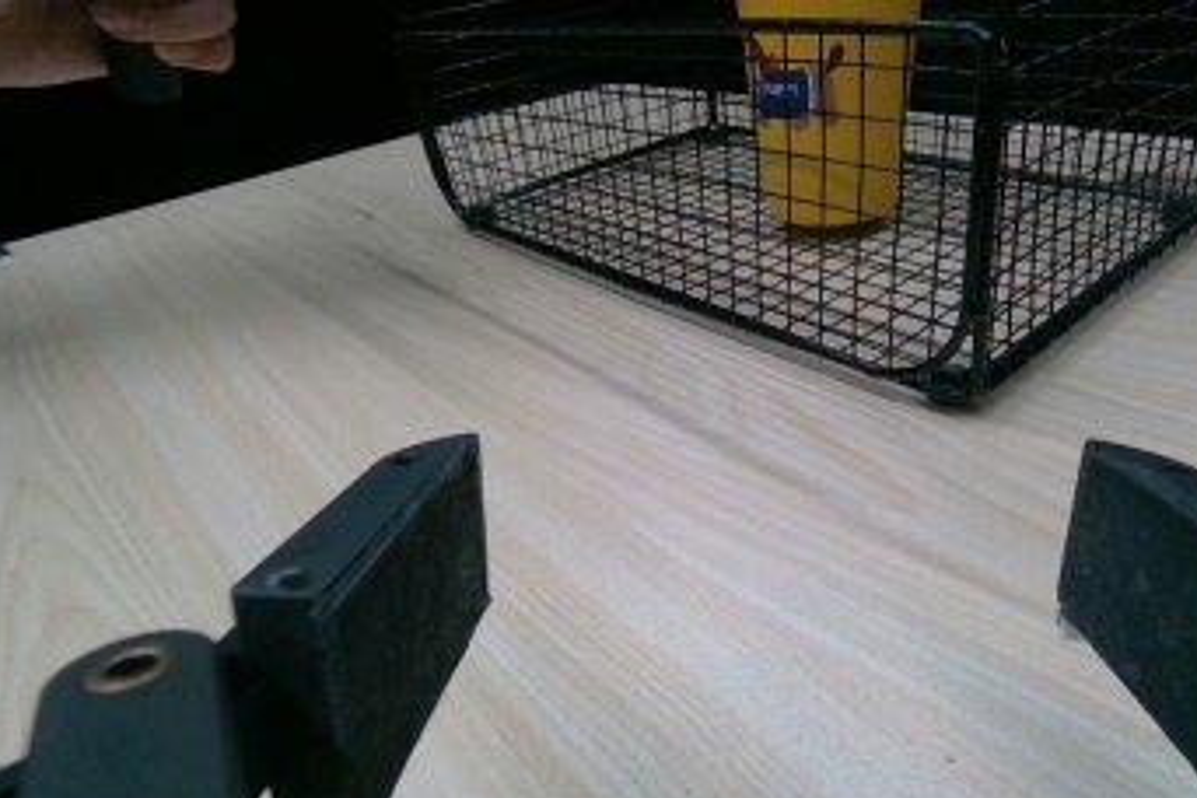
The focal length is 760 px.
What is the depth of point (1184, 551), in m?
0.075
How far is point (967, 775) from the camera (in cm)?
13.7
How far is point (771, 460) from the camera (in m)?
0.219
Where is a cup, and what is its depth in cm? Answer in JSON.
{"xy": [796, 61], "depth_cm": 29.2}
